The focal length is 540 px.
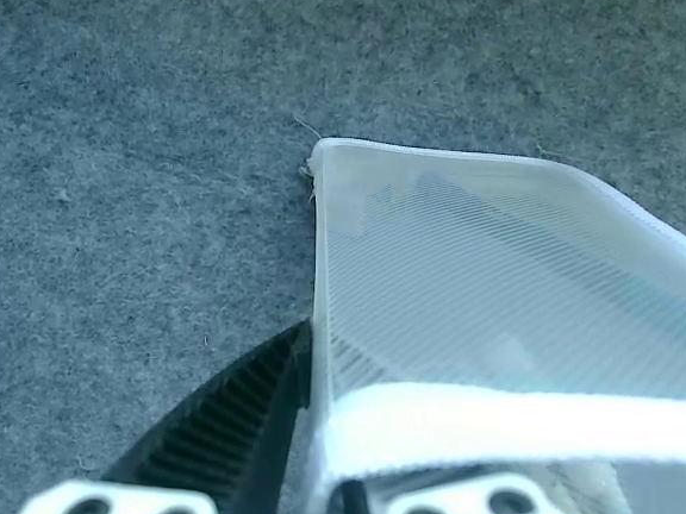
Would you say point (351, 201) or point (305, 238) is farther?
point (305, 238)

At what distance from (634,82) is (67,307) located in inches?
12.19

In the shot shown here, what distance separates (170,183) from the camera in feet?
0.89

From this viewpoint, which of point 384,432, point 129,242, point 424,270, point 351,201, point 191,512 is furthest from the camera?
point 129,242

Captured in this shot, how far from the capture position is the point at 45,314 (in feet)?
0.87

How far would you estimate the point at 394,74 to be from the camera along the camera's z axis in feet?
0.92

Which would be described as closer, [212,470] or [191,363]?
[212,470]

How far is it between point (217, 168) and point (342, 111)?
7.0cm

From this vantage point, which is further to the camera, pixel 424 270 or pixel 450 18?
pixel 450 18

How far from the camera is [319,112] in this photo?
276 mm

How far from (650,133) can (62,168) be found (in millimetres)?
300

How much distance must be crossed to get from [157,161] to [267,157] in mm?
56

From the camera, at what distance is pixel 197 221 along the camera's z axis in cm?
27.0

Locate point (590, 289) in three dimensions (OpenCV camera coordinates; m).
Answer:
(0.103, 0.014, 0.228)

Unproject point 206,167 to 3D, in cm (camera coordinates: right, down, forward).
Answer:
(-6.9, -4.6, 27.3)

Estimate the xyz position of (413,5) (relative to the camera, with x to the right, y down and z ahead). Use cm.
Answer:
(3.7, -13.1, 28.3)

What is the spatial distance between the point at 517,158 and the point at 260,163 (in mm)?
131

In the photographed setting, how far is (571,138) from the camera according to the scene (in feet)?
0.92

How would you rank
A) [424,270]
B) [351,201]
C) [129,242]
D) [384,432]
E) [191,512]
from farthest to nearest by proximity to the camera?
[129,242] > [351,201] > [424,270] > [384,432] > [191,512]

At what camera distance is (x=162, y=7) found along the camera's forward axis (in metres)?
0.28

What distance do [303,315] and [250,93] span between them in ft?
0.39

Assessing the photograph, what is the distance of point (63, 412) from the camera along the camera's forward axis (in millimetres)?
261

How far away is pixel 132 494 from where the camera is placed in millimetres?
75
